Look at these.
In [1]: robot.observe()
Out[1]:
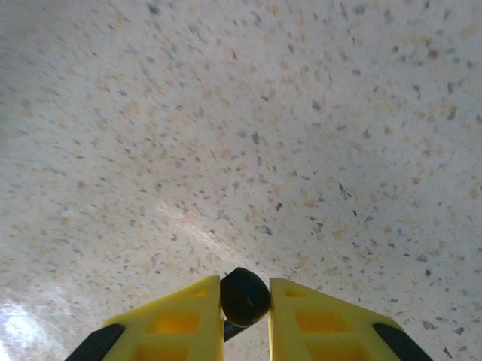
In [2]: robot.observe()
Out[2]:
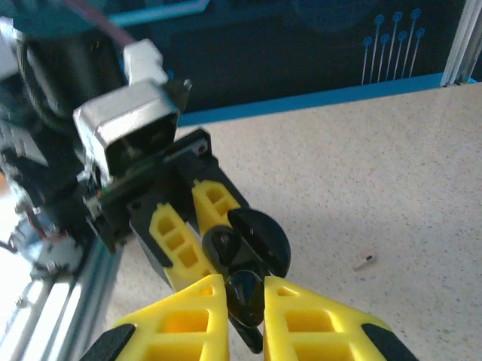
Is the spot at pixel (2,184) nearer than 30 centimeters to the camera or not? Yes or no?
no
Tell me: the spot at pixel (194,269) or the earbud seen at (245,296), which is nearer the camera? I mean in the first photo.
The earbud seen at (245,296), I think.
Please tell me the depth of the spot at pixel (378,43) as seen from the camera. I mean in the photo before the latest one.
It's roughly 10.2 centimeters from the lens.
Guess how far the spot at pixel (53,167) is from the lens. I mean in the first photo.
Estimated at 15.7 centimeters.
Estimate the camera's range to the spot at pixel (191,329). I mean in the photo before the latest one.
The depth is 7.1 centimeters.
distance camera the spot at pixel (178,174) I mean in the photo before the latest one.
I'd say 13.4 centimeters.
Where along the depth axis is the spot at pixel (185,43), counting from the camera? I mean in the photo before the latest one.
It's about 12.4 centimeters away.
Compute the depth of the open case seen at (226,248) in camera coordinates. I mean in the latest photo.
Depth: 16.3 centimeters.
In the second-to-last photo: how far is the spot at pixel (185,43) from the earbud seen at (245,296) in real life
I'd say 10.3 centimeters.
